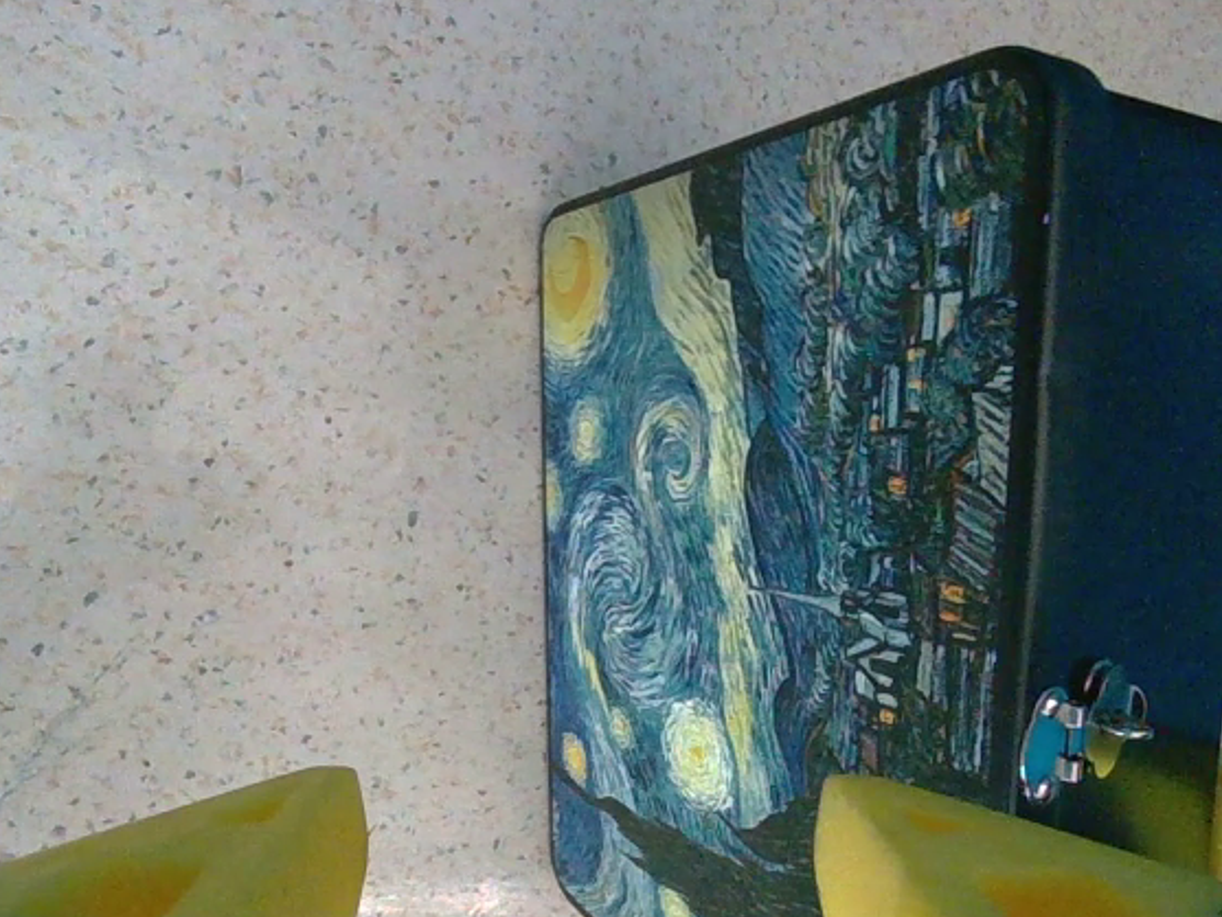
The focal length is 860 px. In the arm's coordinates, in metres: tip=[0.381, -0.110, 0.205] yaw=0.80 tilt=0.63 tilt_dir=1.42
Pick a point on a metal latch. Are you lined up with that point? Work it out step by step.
Metal latch: pixel (1076, 736)
Spot straight below the gripper: (267, 551)
Error right in the image ~ 0.113 m
Error up in the image ~ -0.017 m
Image right, in the arm's axes = (cos(yaw), sin(yaw)) = (cos(0.80), sin(0.80)) = (0.697, 0.717)
Image up, in the arm's axes = (-sin(yaw), cos(yaw)) = (-0.717, 0.697)
Move = error right * image right + error up * image up = 0.113 * (0.697, 0.717) + (-0.017) * (-0.717, 0.697) = (0.091, 0.069) m
Goal = tip + move = (0.381, -0.110) + (0.091, 0.069) = (0.472, -0.041) m
Distance to move = sqrt(0.091**2 + 0.069**2) = 0.114 m
Lined up (within 0.02 m)? 0.114 >= 0.02, so no
